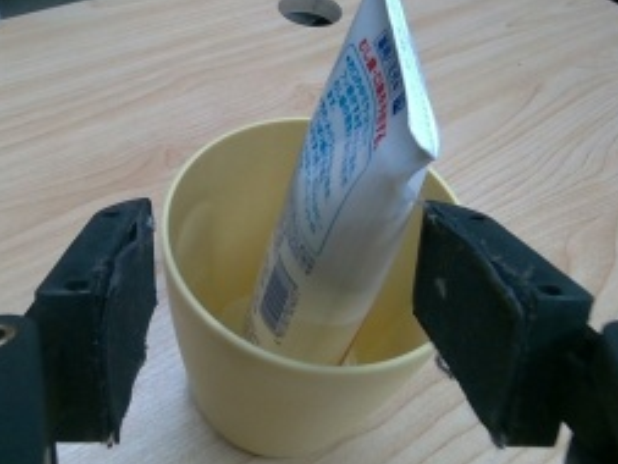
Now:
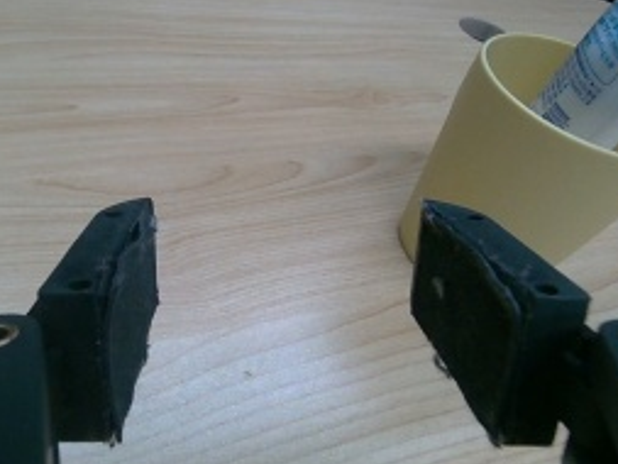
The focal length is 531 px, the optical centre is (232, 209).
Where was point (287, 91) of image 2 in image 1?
[48, 190]
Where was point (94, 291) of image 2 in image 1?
on the gripper
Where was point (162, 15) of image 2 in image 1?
out of view
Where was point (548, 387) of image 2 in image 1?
on the gripper
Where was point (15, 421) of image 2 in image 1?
on the gripper
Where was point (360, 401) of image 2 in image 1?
out of view
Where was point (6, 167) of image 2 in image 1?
out of view
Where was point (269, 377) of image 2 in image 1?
out of view
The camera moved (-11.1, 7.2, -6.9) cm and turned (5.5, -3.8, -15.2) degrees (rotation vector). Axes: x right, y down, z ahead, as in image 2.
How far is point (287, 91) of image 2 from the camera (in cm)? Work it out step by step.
Same point in image 1: (48, 190)
Lens distortion: small
With the camera's turn undone = (48, 190) rotated by (-5.5, 3.8, 15.2) degrees = (91, 198)
Disparity in x = 91 − 287 = -196 px
Pixels from centre = 91 − 232 = -141 px
Depth = (focal length × move right − pixels from centre × move ahead) ÷ disparity = (531 × (-11.1) − (-141) × (-6.9)) ÷ (-196) = (-5894.1 − 972.9) ÷ (-196) = -6867 ÷ (-196) = 35.0 cm
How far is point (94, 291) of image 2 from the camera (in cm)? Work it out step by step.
Same point in image 1: it moves with the camera, so can't triangulate
Estimated depth ≈ 7.0 cm
